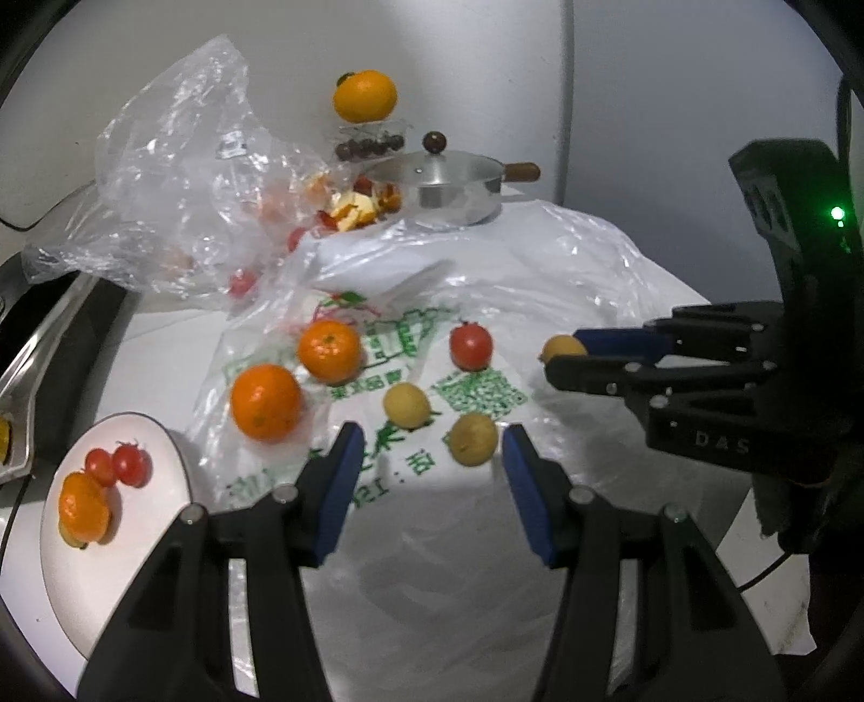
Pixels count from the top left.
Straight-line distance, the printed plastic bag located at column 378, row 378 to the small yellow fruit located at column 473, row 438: 8.2 cm.
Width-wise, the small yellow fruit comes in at 2.7 cm.
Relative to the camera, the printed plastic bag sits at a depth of 21.2 cm.
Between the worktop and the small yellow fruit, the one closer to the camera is the small yellow fruit.
